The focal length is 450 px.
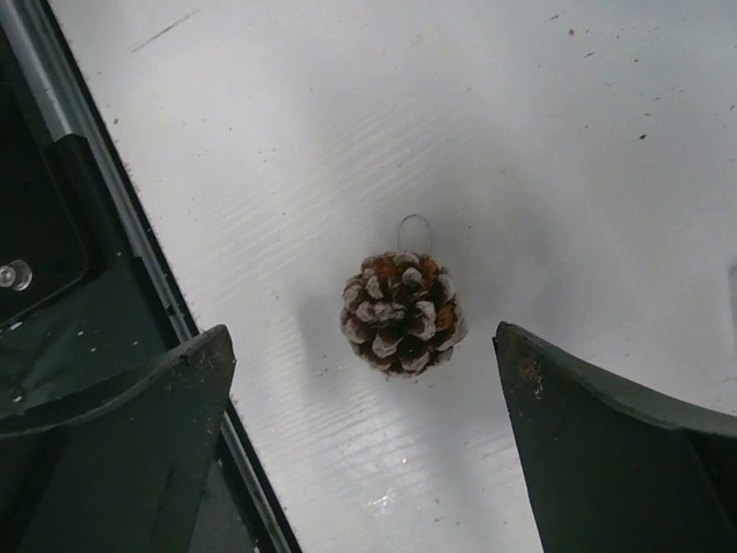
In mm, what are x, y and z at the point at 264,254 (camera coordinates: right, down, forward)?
(-45, -12, 191)

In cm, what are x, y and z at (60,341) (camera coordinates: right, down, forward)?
(-14.3, 2.7, 20.6)

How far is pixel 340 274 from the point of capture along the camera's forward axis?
185 mm

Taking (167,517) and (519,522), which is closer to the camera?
(167,517)

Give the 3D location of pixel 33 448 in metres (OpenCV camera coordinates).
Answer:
(-0.046, 0.023, 0.060)

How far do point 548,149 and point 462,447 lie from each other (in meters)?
0.120

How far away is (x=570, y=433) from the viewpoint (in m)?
0.096

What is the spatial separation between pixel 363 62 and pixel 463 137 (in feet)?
0.168

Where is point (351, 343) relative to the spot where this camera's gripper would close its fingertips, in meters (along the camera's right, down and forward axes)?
(-0.005, 0.003, 0.004)

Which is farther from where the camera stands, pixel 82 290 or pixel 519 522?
pixel 82 290

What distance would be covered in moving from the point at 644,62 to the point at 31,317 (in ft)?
0.915

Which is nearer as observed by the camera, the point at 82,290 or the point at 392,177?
the point at 392,177

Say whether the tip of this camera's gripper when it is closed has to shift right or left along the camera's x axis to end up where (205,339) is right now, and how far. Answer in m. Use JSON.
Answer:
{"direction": "left", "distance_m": 0.045}

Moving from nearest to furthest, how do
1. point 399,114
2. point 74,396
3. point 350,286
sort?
point 74,396 < point 350,286 < point 399,114

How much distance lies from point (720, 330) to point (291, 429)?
0.551ft

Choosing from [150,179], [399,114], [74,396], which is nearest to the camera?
[74,396]

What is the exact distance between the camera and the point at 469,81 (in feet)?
0.569

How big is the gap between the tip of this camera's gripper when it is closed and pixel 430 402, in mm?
50

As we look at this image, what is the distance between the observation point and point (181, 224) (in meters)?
0.198

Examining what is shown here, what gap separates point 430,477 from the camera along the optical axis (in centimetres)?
18.0

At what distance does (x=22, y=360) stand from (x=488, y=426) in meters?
0.214

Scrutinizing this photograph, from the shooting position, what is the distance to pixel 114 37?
0.202m

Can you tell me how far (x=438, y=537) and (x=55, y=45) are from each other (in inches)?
10.88

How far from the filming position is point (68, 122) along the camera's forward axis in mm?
205

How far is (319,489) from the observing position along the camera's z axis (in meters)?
0.189

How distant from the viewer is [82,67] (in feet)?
0.671

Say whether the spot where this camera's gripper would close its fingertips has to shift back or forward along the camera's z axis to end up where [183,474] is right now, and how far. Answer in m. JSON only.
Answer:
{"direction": "back", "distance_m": 0.041}
